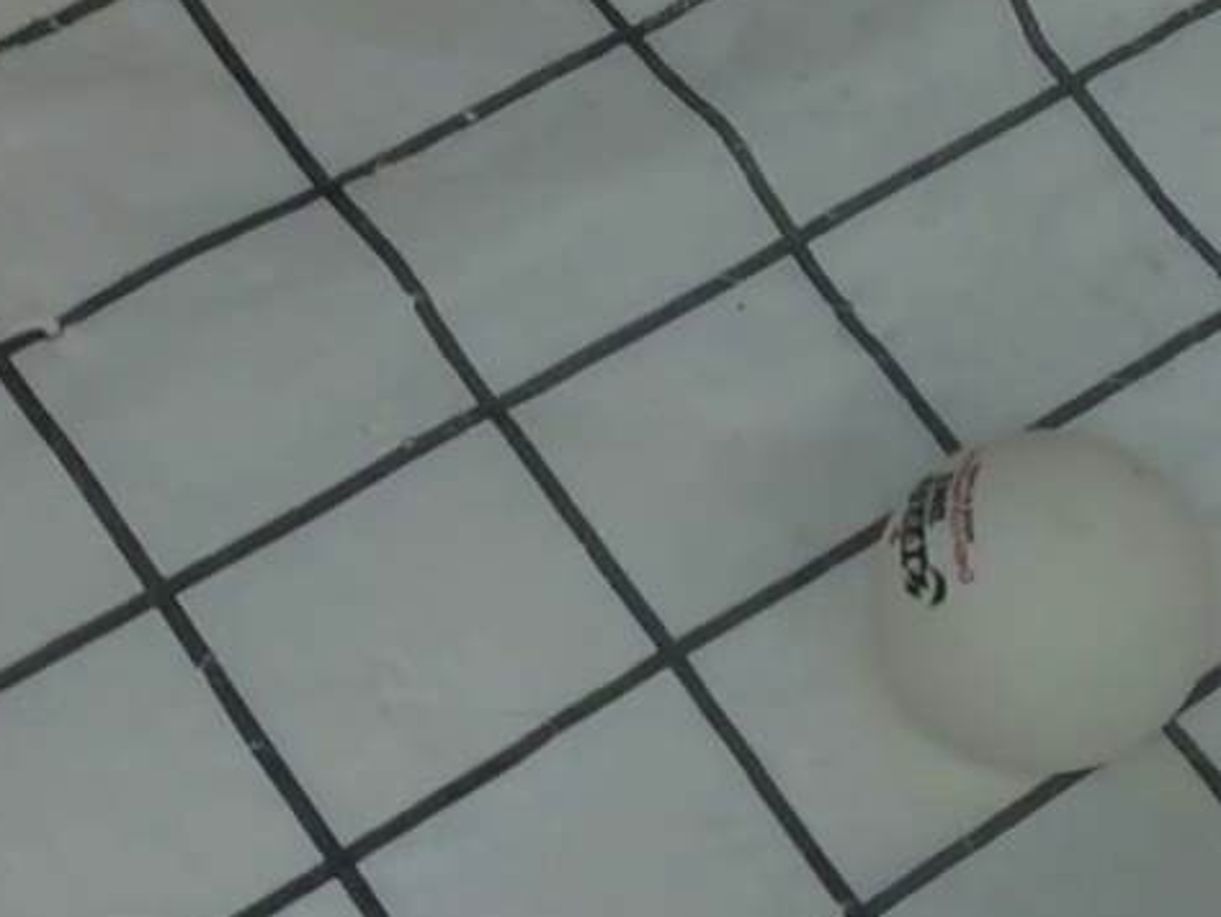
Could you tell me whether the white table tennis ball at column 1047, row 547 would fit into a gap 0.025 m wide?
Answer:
no
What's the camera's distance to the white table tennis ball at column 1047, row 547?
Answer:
26 cm
